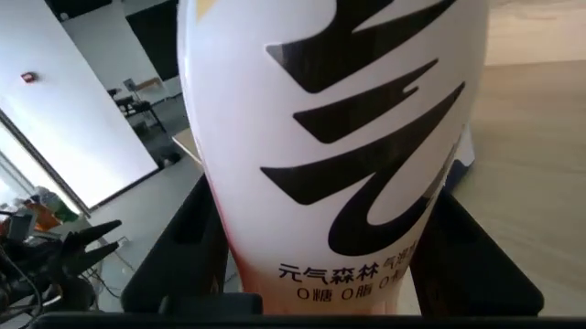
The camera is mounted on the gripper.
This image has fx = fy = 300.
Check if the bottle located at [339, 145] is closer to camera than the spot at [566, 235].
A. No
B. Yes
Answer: B
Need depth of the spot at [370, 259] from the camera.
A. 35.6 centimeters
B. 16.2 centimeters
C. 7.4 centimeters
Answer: C
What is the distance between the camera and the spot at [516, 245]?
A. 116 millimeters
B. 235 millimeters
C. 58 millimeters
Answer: B
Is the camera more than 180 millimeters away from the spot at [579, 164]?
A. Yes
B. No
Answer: A
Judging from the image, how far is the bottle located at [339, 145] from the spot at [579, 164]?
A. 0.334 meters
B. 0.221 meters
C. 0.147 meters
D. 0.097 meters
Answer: A
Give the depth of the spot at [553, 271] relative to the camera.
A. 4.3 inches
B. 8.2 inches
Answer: B
